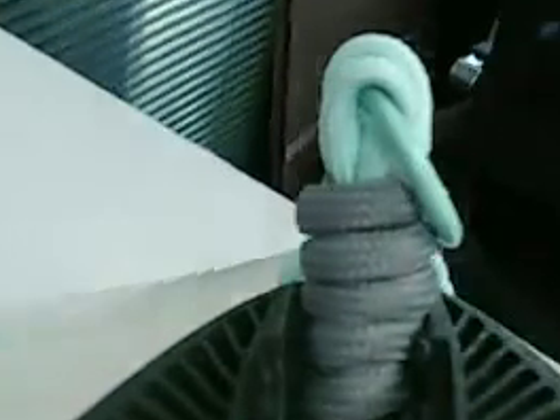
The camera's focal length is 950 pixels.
Operator: Of the two, the spot at [147, 160] and the spot at [541, 175], which one is farther back?
[1] the spot at [147, 160]
[2] the spot at [541, 175]
Robot: 2
Operator: Of the two, the spot at [177, 162] and the spot at [270, 344], which one is farther back?
[1] the spot at [270, 344]
[2] the spot at [177, 162]
Robot: 2
Operator: Of the two, the spot at [221, 223] and the spot at [469, 327], which one is farther back?
[1] the spot at [469, 327]
[2] the spot at [221, 223]
Robot: 2
Operator: Estimate depth: the spot at [3, 232].
[1] 0.542 metres
[2] 0.974 metres
[3] 0.302 metres
[4] 0.168 metres
Robot: 1
